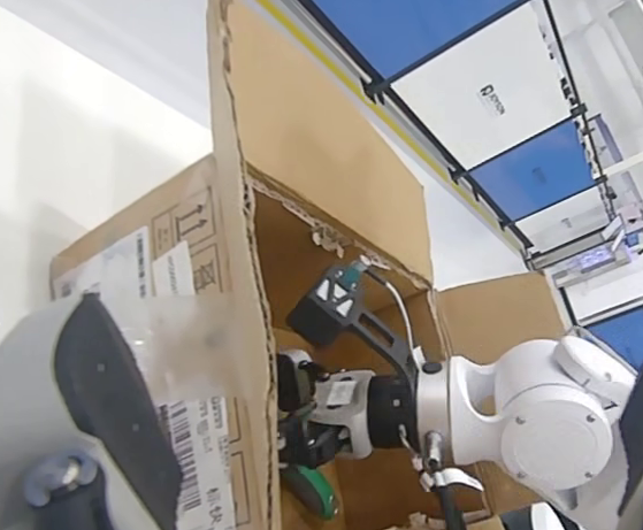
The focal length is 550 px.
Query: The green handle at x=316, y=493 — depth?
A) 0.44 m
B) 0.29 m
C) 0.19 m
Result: A
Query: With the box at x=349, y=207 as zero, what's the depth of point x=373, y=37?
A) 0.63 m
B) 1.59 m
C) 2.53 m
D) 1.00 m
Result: C
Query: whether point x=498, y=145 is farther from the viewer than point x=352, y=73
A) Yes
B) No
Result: A
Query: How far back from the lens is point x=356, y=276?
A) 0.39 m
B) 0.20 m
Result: A
